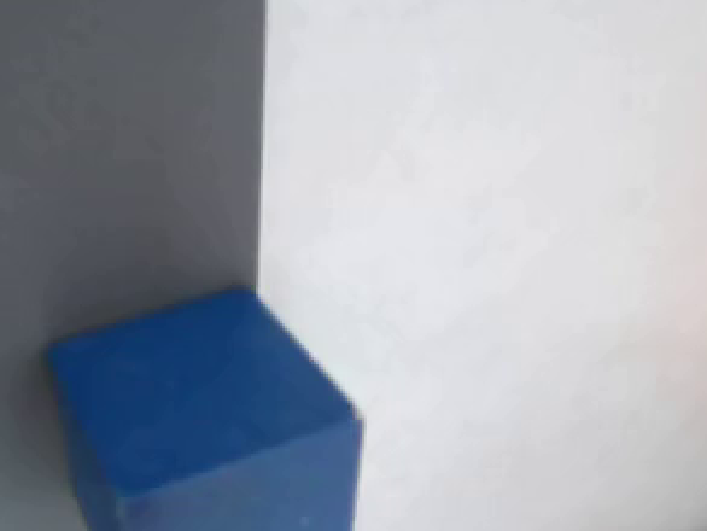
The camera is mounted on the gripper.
estimated 3D distance, the surface at (x=143, y=348) to the surface at (x=51, y=346): 19 mm
the surface at (x=143, y=348) depth estimate: 160 mm
further back: the surface at (x=97, y=327) or the surface at (x=121, y=71): The surface at (x=97, y=327)
the surface at (x=51, y=346) depth value: 160 mm
distance camera to the surface at (x=47, y=442): 172 mm
Euclidean the surface at (x=47, y=442)–the surface at (x=121, y=71): 82 mm
